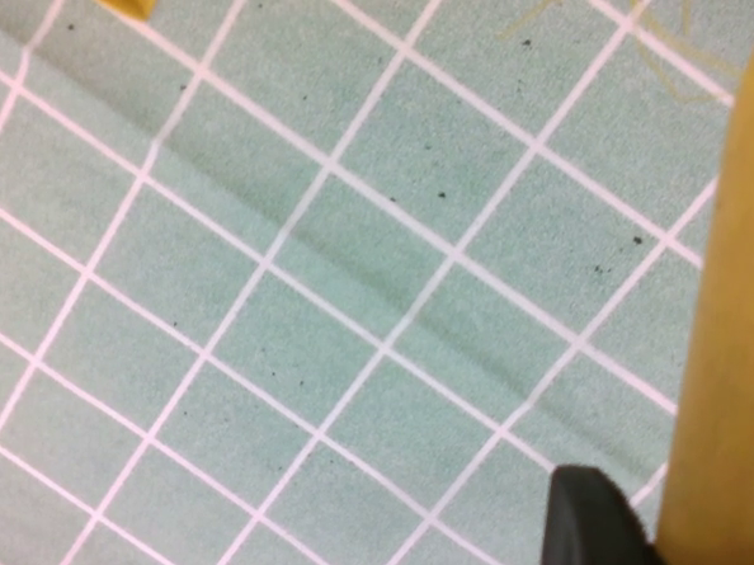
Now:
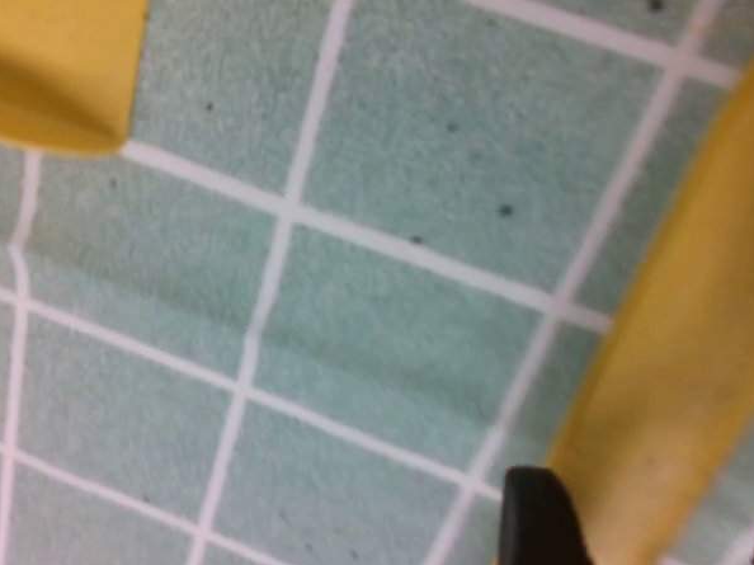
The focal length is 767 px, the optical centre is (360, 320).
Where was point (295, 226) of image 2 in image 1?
[329, 174]
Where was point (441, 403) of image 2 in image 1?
[378, 294]
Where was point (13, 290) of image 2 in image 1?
[139, 166]
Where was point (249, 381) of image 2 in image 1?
[271, 258]
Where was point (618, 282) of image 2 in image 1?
[487, 246]
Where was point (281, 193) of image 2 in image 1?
[328, 154]
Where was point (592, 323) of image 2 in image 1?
[469, 265]
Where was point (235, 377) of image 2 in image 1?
[263, 254]
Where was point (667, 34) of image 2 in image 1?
[536, 131]
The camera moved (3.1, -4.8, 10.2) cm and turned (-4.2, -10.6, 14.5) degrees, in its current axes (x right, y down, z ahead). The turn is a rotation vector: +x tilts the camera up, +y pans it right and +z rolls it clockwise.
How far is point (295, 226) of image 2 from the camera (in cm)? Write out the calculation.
Match in image 1: (329, 174)
Lens distortion: small
With the camera's turn undone = (329, 174) rotated by (4.2, 10.6, -14.5) degrees = (427, 109)
Disparity in x = 427 − 295 = 132 px
Pixels from centre = 427 − 360 = 67 px
Depth = (focal length × move right − pixels from centre × move ahead) / disparity = (767 × 3.1 − 67 × 10.2) / 132 = (2377.7 − 683.4) / 132 = 1694.3 / 132 = 12.8 cm
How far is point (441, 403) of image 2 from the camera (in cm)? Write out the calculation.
Match in image 1: (378, 294)
Lens distortion: small
With the camera's turn undone = (378, 294) rotated by (4.2, 10.6, -14.5) degrees = (507, 215)
Disparity in y = 215 − 403 = -188 px
Pixels from centre = 215 − 320 = -105 px
Depth = (focal length × move down − pixels from centre × move ahead) / disparity = (767 × (-4.8) − (-105) × 10.2) / (-188) = (-3681.6 − (-1071)) / (-188) = -2610.6 / (-188) = 13.9 cm
